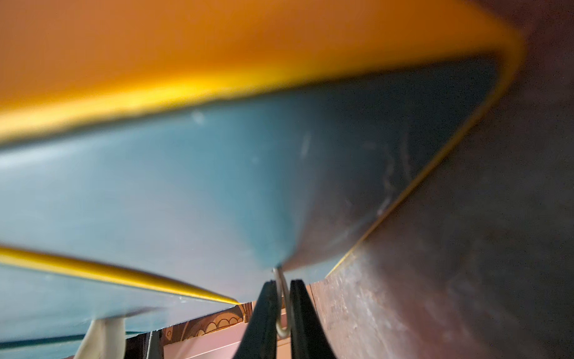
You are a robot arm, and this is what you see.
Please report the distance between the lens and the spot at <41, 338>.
10.4 cm
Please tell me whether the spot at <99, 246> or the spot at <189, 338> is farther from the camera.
the spot at <189, 338>
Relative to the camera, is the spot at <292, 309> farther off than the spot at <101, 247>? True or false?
true
